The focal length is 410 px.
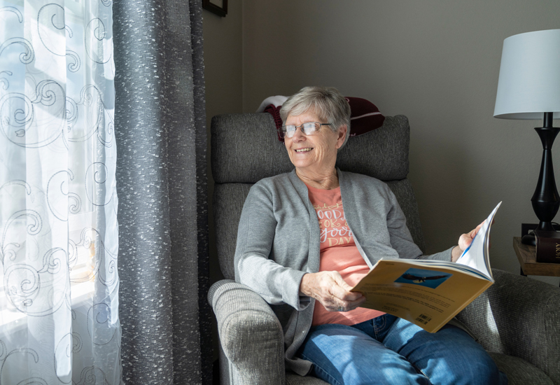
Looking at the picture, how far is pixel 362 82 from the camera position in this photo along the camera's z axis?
211 centimetres

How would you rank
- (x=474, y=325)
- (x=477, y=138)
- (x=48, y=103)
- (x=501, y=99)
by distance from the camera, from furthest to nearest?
(x=477, y=138) → (x=501, y=99) → (x=474, y=325) → (x=48, y=103)

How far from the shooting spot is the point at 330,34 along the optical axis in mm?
2125

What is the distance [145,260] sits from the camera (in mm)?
1116

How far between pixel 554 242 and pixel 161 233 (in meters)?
1.17

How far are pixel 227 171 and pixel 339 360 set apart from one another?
2.65 feet

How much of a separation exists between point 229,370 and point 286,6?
1832 millimetres

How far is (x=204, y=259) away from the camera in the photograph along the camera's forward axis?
1479 millimetres

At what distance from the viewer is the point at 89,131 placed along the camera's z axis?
3.22 ft

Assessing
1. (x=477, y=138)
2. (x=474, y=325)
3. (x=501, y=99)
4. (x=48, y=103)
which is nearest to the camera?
(x=48, y=103)

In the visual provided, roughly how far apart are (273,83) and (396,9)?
0.71m

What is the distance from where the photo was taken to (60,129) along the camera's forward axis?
0.89 meters

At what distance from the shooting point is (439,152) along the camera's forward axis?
2.02 metres

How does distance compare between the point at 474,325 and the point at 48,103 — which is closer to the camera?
the point at 48,103

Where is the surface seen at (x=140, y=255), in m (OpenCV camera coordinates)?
(-0.38, 0.17, 1.12)

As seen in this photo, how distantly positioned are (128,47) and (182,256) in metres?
0.63

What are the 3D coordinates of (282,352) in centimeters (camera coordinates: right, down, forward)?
(1, 37, 95)

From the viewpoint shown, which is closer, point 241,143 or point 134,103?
point 134,103

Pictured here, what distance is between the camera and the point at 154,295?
1116mm

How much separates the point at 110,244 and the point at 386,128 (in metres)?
1.13

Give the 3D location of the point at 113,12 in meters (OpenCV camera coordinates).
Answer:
(-0.44, -0.48, 1.10)

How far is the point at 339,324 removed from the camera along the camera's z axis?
3.71 ft

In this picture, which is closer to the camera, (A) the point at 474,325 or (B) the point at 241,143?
(A) the point at 474,325
